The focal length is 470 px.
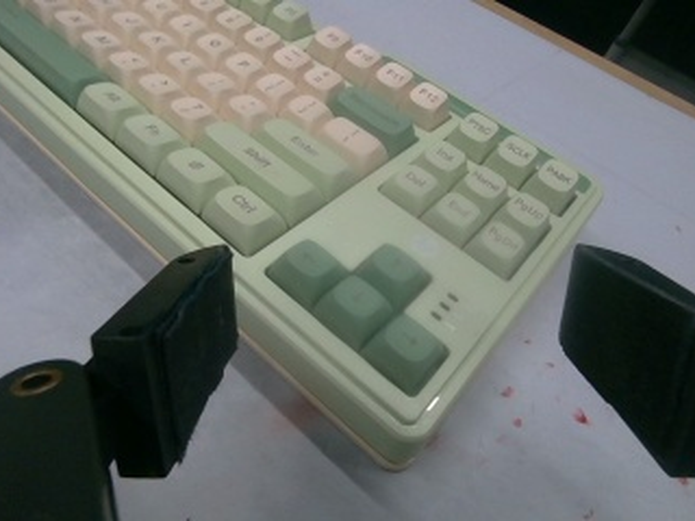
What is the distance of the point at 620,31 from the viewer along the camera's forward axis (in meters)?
1.396

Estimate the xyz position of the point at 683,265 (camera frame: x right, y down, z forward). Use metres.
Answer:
(0.168, 0.003, 0.230)

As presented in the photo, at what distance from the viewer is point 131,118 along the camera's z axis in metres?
0.166

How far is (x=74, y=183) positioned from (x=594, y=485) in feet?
0.682

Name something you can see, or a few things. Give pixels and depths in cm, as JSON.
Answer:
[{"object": "arrow keys", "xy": [359, 298], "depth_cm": 13.6}]

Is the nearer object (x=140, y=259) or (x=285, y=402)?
(x=285, y=402)

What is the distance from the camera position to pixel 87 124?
170 mm

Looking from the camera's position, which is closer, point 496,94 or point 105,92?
point 105,92

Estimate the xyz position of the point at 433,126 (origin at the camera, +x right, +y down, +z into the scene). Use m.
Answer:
(0.037, -0.058, 0.202)

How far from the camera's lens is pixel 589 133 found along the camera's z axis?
30.1 cm

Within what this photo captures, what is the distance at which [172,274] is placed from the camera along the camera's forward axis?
0.087 metres

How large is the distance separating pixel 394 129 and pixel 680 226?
18.0cm

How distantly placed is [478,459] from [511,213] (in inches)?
3.31

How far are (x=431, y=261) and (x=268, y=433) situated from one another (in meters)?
0.074

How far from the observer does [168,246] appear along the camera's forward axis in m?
0.152

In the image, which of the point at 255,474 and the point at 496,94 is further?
the point at 496,94

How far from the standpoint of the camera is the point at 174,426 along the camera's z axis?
0.073 m

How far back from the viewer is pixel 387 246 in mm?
154
